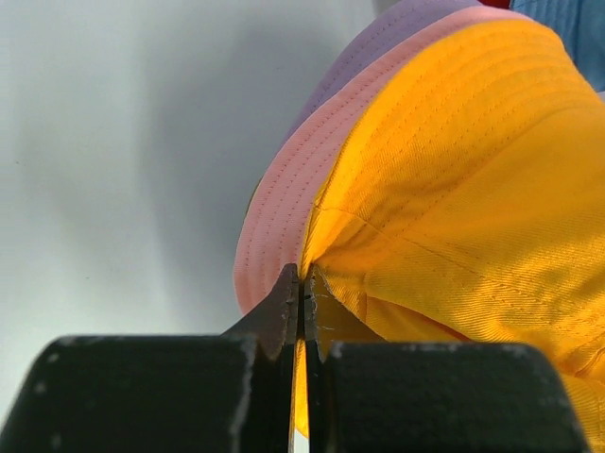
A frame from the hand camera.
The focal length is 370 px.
**How far back from the lens is the surface at 27,347 (m)?**
The camera is 0.190 m from the surface at 27,347.

**How far from the camera would you say the surface at 139,346 is (m)?**
0.034 m.

**Tell me the distance between the camera and the surface at 507,111. Use m.**
About 0.158 m from the camera.

